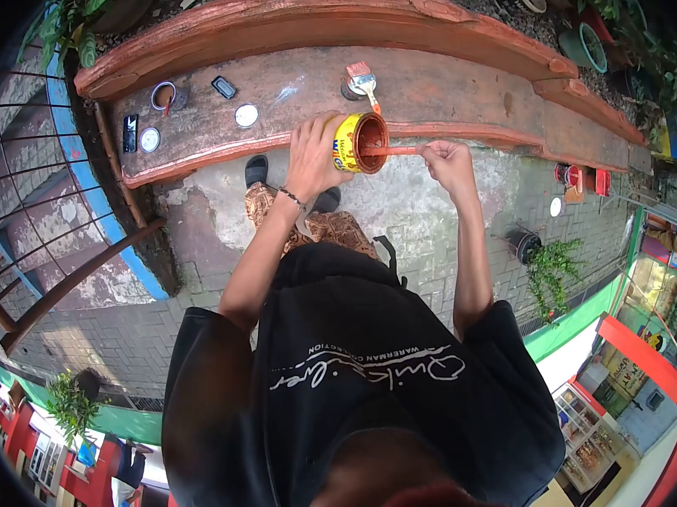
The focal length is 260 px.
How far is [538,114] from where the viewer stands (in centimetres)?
98.9

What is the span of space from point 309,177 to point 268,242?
123mm

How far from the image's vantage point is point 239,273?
1.273ft

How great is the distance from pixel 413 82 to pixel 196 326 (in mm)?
1108

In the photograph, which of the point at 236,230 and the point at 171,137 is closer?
the point at 171,137

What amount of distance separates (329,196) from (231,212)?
54.0cm

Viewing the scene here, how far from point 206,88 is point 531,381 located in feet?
3.892

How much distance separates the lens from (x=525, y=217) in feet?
5.552

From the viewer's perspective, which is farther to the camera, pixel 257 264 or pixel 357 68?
pixel 357 68

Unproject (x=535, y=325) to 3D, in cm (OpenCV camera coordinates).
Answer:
(251.5, 92.7, 252.5)

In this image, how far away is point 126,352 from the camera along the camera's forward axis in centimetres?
147.6

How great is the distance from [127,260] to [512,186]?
8.219ft

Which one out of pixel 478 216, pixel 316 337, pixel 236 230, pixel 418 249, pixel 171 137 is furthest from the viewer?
pixel 418 249

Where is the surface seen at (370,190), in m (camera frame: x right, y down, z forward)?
(0.181, -0.355, 1.431)

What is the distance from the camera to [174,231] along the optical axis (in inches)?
49.66

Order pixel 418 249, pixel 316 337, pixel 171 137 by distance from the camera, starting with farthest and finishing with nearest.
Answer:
pixel 418 249
pixel 171 137
pixel 316 337

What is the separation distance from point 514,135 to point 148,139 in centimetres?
171.0

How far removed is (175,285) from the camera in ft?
4.309

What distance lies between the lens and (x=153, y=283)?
1.127m

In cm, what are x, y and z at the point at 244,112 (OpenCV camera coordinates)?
(-35.3, -52.3, 81.8)

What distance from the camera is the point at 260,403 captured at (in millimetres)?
195

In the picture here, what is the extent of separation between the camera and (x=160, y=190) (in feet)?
3.696
